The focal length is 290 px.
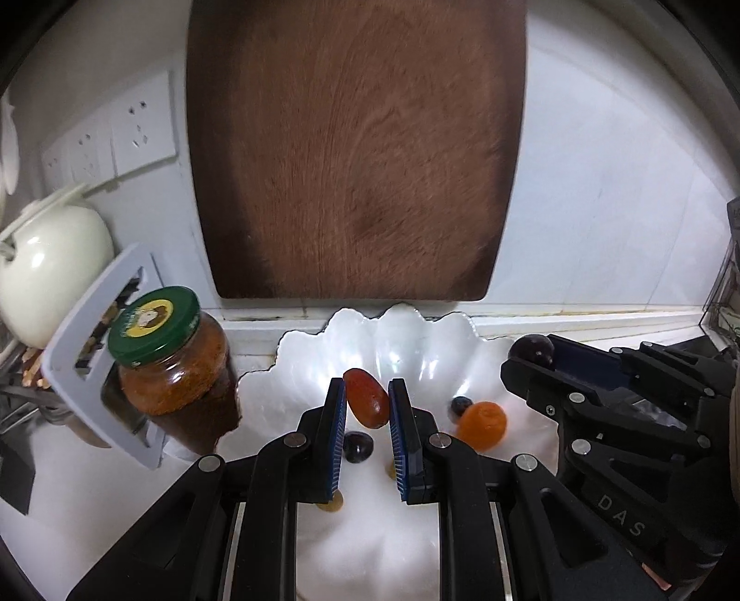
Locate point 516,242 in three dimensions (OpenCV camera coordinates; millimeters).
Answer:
(160, -76, 267)

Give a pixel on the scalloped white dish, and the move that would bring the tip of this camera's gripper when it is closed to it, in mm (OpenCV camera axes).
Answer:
(416, 337), offset (53, -10, 168)

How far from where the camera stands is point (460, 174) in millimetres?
194

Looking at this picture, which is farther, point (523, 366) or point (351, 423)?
point (351, 423)

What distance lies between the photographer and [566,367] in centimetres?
12.3

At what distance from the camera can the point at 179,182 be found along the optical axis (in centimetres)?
20.7

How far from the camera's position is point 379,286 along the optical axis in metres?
0.26

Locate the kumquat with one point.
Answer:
(482,426)

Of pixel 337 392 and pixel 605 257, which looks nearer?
pixel 337 392

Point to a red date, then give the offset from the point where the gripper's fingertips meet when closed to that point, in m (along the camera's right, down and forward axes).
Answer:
(366, 402), offset (0.000, 0.001, -0.020)

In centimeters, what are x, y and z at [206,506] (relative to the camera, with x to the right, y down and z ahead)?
(-3.5, 4.2, 4.5)

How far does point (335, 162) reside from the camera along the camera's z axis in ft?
0.62

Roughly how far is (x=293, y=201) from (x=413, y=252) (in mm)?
107

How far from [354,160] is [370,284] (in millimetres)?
110

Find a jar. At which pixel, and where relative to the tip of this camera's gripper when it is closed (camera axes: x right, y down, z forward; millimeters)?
(178, 364), offset (-129, 0, 31)

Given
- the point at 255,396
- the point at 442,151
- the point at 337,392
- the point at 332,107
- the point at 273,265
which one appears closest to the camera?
the point at 337,392

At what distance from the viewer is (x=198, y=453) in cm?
21.7

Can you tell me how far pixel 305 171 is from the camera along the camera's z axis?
0.19 m

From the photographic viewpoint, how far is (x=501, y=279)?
0.30 metres

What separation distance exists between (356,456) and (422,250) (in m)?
0.18

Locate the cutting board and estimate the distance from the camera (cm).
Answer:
(356, 152), 18.4 cm

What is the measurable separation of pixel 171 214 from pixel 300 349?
0.19m
